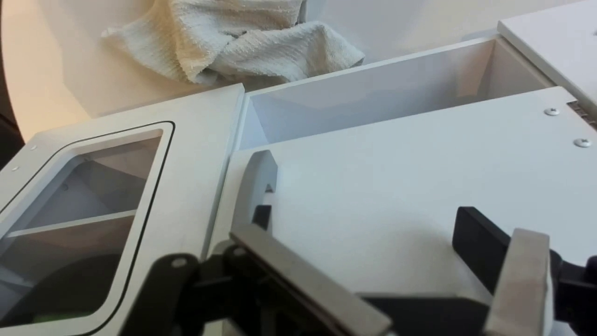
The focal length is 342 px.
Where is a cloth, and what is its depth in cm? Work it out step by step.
Position in the image: (233, 42)
Opposite edges: (109, 42), (347, 42)
Apparent span = 347 - 109 = 238 px
Real span: about 25.2 cm
Distance = focal length * real span / apparent span = 342 * 25.2 / 238 = 36.2 cm
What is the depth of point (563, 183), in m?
0.18
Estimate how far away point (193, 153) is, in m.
0.28
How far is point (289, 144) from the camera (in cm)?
26.2
